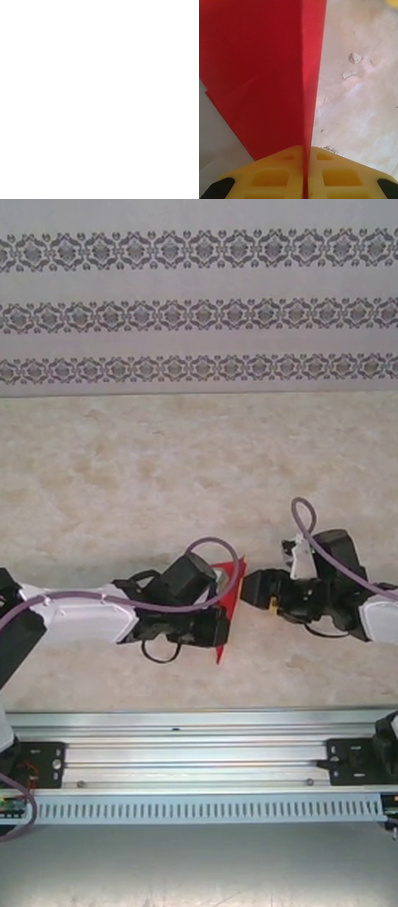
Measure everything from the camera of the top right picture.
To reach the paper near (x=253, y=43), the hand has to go left.
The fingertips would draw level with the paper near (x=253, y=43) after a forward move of 2 cm.
